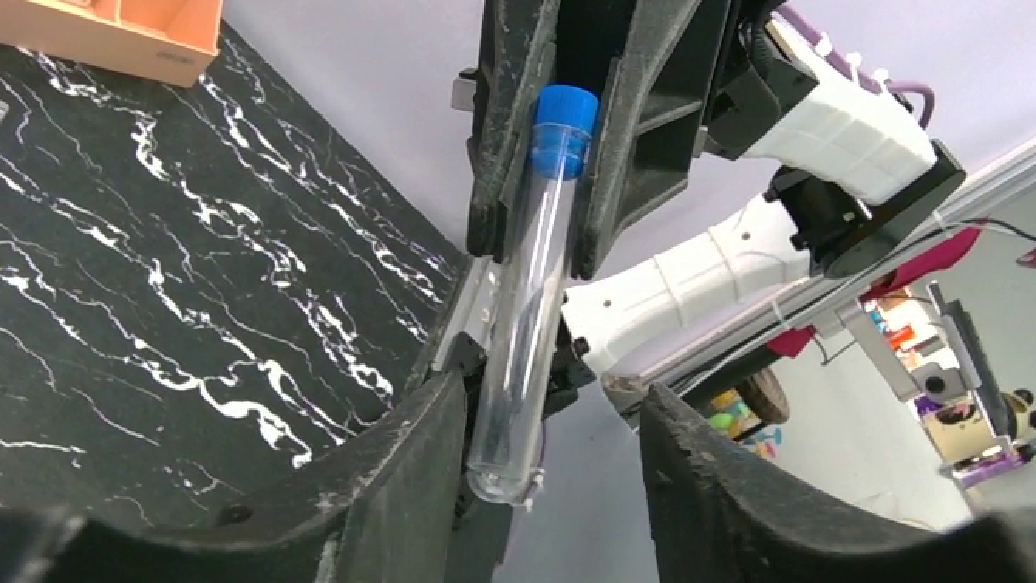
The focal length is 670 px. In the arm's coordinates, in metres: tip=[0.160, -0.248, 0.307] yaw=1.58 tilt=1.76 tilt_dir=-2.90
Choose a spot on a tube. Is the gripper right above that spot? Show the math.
Tube: at (503, 449)
Where the gripper would land: below the image
Gap right in the image ≈ -0.009 m
Gap up in the image ≈ -0.023 m (measured parallel to the ground, though from here the point appears above the landing spot)
Image right, in the arm's axes = (cos(yaw), sin(yaw)) = (cos(1.58), sin(1.58)) = (-0.009, 1.000)
Image up, in the arm's axes = (-sin(yaw), cos(yaw)) = (-1.000, -0.009)
Move = gap right · image right + gap up · image up = -0.009 · (-0.009, 1.000) + (-0.023) · (-1.000, -0.009) = (0.023, -0.009) m
Goal = tip + move = (0.160, -0.248) + (0.023, -0.009) = (0.183, -0.257) m
Distance to move = √(0.023² + (-0.009)²) = 0.025 m
Lined up (within 0.02 m)? 0.025 ≥ 0.02, so no
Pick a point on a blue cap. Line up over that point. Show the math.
Blue cap: at (566, 104)
Where the gripper would land: below the image
Gap right in the image ≈ -0.041 m
Gap up in the image ≈ 0.021 m
Image right, in the arm's axes = (cos(yaw), sin(yaw)) = (cos(1.58), sin(1.58)) = (-0.009, 1.000)
Image up, in the arm's axes = (-sin(yaw), cos(yaw)) = (-1.000, -0.009)
Move = gap right · image right + gap up · image up = -0.041 · (-0.009, 1.000) + 0.021 · (-1.000, -0.009) = (-0.021, -0.041) m
Goal = tip + move = (0.160, -0.248) + (-0.021, -0.041) = (0.139, -0.289) m
Distance to move = √((-0.021)² + (-0.041)²) = 0.046 m
Already lined up (within 0.02 m)? 0.046 ≥ 0.02, so no
